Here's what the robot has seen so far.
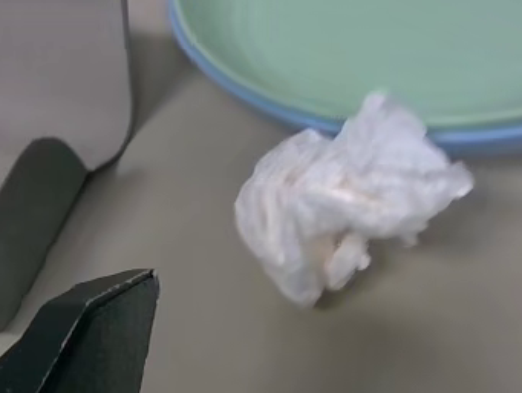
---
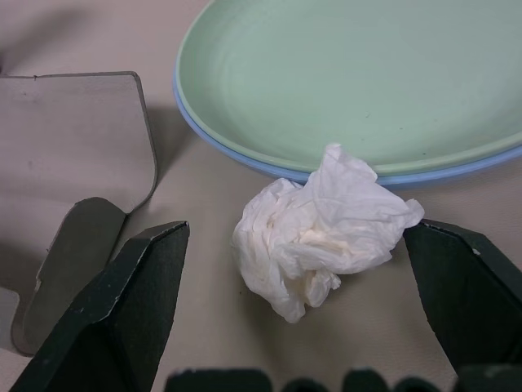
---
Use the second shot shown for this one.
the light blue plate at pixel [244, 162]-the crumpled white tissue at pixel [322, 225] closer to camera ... crumpled white tissue
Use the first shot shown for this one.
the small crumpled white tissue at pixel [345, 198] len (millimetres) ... 51
